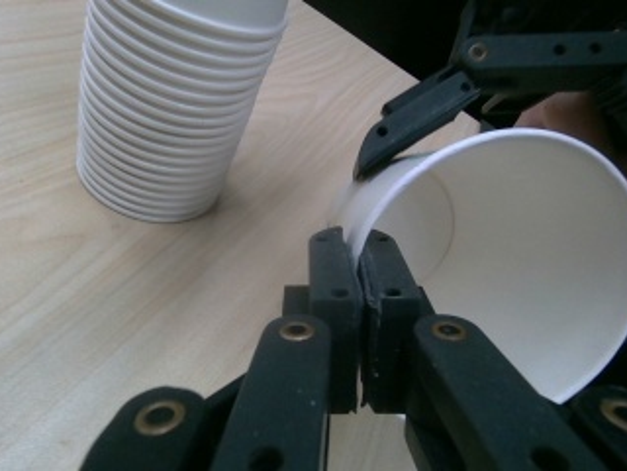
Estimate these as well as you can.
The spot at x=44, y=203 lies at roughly 7.2 inches from the camera.
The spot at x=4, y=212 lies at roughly 6.8 inches from the camera.
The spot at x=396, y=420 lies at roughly 7.5 inches from the camera.
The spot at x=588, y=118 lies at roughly 5.7 inches from the camera.
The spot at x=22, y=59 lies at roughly 9.3 inches from the camera.
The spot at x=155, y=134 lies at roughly 6.5 inches from the camera.
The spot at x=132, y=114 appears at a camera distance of 6.3 inches.
